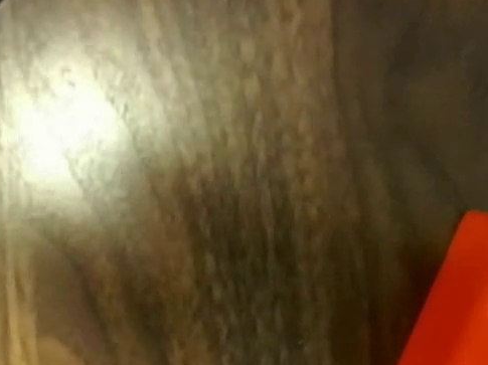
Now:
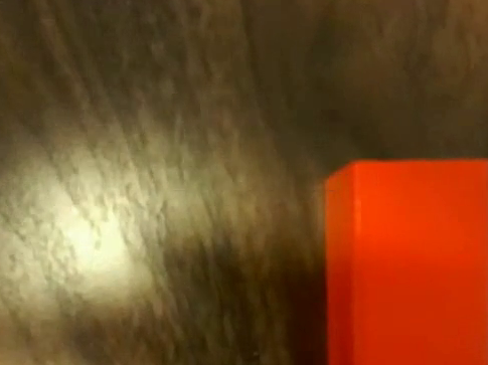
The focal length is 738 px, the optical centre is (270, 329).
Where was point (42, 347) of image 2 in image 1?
[107, 316]
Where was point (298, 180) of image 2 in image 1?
[361, 188]
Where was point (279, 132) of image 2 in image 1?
[349, 140]
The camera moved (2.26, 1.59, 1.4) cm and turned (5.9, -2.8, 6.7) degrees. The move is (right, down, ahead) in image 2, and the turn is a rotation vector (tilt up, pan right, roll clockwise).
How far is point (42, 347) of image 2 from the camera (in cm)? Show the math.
Match in image 1: (107, 316)
Lens distortion: small
Corrected for the turn = (107, 316) rotated by (-5.9, 2.8, -6.7) degrees = (148, 409)
Parallax in x = 148 − 42 = 106 px
Pixels from centre = 148 − 270 = -122 px
Depth = (focal length × move right − pixels from centre × move ahead) / parallax = (738 × 2.26 − (-122) × 1.4) / 106 = (1667.88 − (-170.8)) / 106 = 1838.68 / 106 = 17.3 cm
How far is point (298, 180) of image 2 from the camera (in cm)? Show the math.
Match in image 1: (361, 188)
Lens distortion: small
Corrected for the turn = (361, 188) rotated by (-5.9, 2.8, -6.7) degrees = (384, 253)
Parallax in x = 384 − 298 = 86 px
Pixels from centre = 384 − 270 = 114 px
Depth = (focal length × move right − pixels from centre × move ahead) / parallax = (738 × 2.26 − 114 × 1.4) / 86 = (1667.88 − 159.6) / 86 = 1508.28 / 86 = 17.5 cm
